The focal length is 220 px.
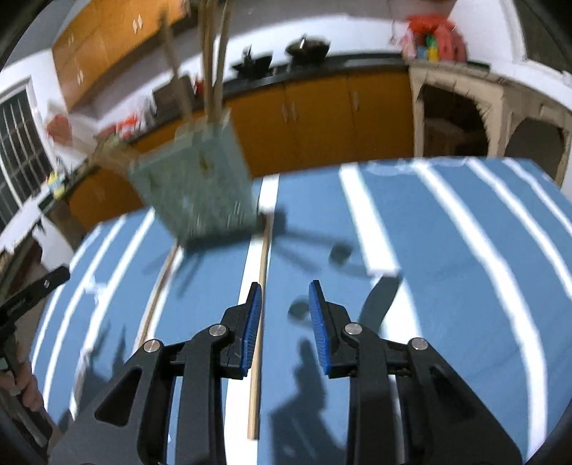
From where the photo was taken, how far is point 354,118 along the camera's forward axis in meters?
1.189

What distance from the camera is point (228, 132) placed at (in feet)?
0.649

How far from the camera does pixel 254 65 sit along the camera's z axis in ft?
3.695

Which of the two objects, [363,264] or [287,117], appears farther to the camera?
[287,117]

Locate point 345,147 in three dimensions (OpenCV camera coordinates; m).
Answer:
(0.393, -0.556, 1.334)

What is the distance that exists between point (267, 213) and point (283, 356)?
199 millimetres

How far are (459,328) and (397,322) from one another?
0.061m

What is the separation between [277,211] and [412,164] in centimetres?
24.7

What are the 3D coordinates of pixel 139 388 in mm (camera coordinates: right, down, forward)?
(-42, 45, 41)

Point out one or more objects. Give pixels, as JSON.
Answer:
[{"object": "pale side table", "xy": [483, 104]}]

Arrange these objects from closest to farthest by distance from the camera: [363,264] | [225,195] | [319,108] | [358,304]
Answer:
1. [358,304]
2. [363,264]
3. [225,195]
4. [319,108]

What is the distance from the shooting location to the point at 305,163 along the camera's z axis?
143.7 centimetres

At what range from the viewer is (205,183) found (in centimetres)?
21.8

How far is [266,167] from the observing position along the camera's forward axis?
146.9cm

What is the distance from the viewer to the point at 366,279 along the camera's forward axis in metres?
0.197

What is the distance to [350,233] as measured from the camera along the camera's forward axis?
0.807 ft

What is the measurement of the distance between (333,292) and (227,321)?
5.25 inches

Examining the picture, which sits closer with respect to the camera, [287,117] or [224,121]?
[224,121]
